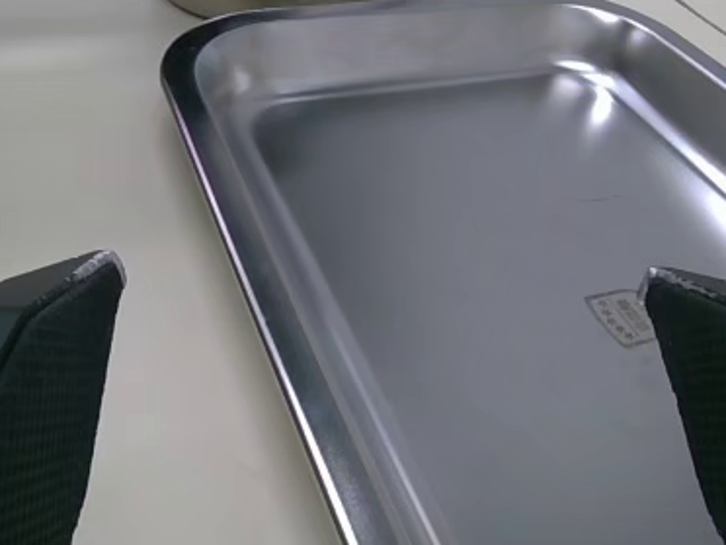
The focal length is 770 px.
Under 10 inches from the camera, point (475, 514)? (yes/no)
Yes.
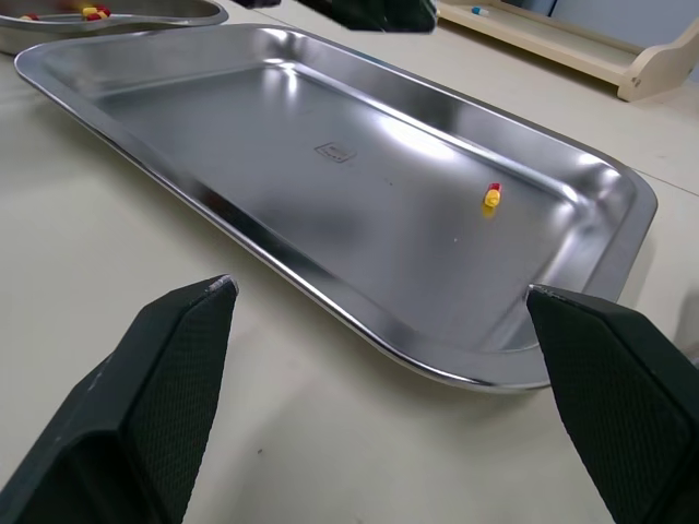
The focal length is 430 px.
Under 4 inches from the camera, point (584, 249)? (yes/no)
No.
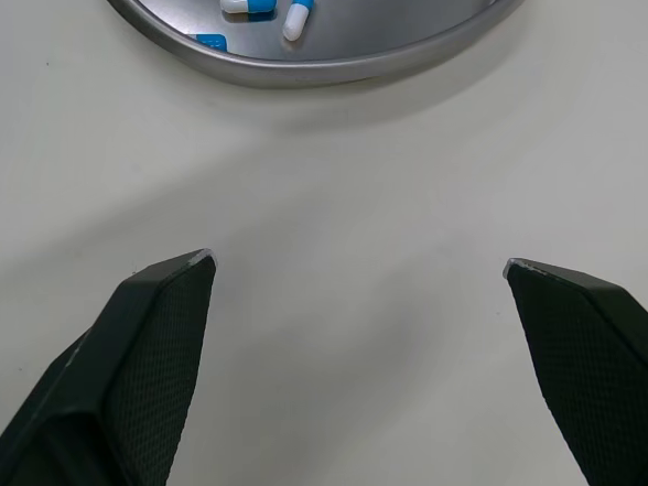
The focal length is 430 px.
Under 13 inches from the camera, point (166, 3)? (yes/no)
Yes.
